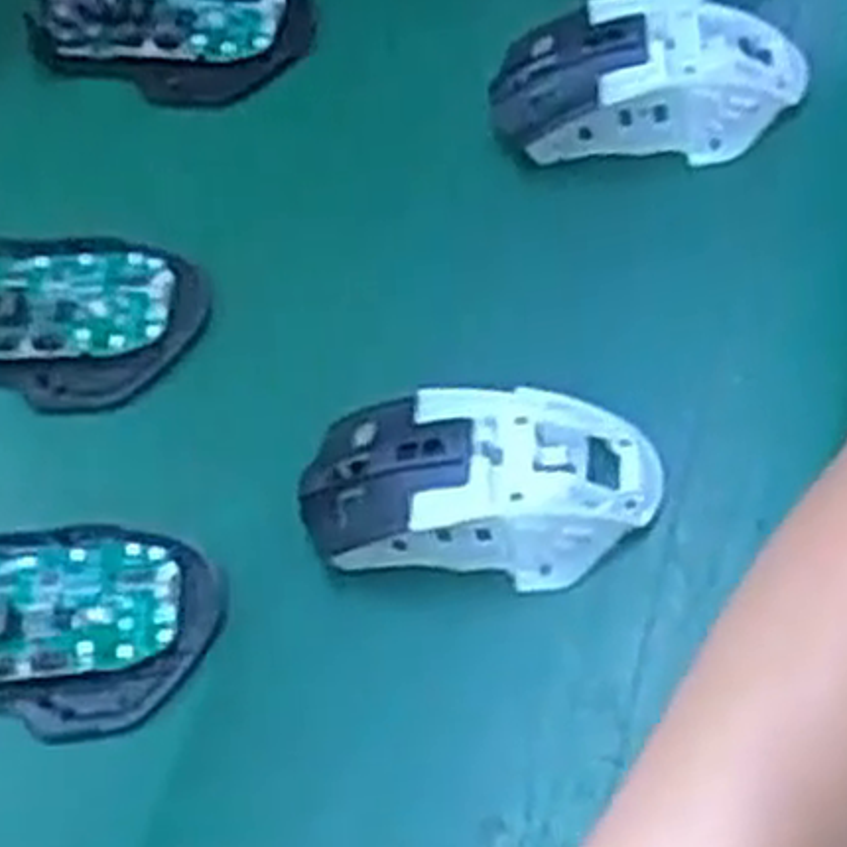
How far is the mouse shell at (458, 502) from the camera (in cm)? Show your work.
Edge pixels: (306, 467), (661, 509)
True span ≈ 11.9 cm
Apparent span = sqrt((661 - 306)^2 + (509 - 467)^2) = 357 px
Focal length ≈ 1540 px
Depth = focal length * true span / apparent span = 1540 * 11.9 / 357 = 51.3 cm
